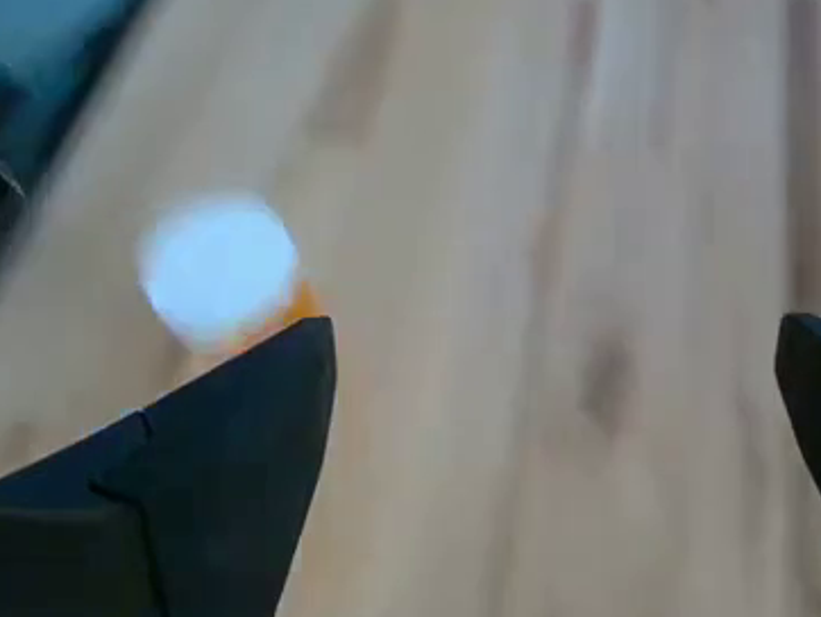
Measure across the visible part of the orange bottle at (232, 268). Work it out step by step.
True size ≈ 4.5 cm
Opposite edges: (152, 306), (292, 241)
Apparent size = √((292 − 152)² + (306 − 241)²) = 154 px
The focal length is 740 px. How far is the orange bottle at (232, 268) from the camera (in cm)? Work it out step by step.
Distance = focal length × true size / apparent size = 740 × 4.5 / 154 = 21.6 cm
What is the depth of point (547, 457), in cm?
25.2
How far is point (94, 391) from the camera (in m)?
0.273
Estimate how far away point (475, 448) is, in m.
0.258
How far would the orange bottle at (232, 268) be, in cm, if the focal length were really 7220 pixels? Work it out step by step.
Distance = focal length × true size / apparent size = 7220 × 4.5 / 154 = 211.0 cm
